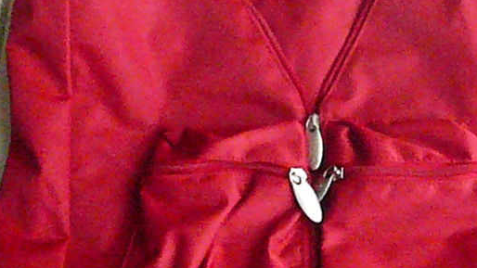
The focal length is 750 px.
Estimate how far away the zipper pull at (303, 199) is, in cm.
44.2
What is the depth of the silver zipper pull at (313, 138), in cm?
45.4
